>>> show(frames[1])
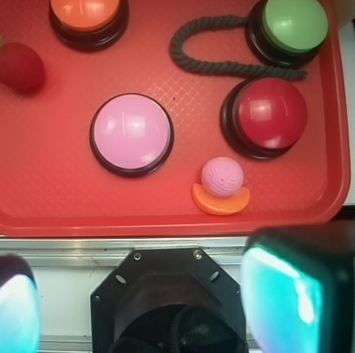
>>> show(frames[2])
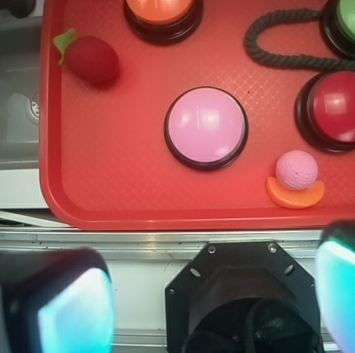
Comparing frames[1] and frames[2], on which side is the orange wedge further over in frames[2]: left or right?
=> right
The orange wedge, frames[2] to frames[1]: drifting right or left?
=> left
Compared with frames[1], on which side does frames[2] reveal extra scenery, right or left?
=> left
